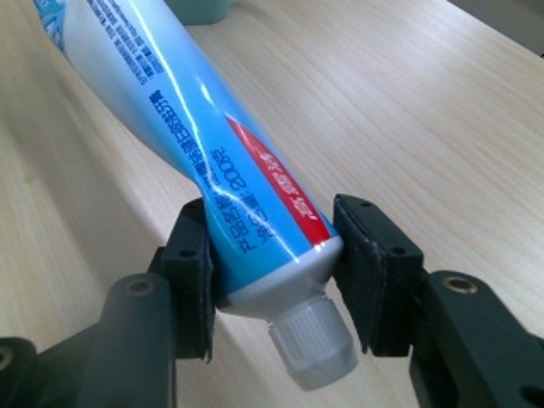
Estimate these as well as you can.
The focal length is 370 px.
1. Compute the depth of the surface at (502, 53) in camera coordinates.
37 centimeters
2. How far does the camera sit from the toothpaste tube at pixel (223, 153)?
9 centimeters
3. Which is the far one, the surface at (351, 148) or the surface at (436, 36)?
the surface at (436, 36)
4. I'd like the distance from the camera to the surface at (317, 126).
26 centimeters
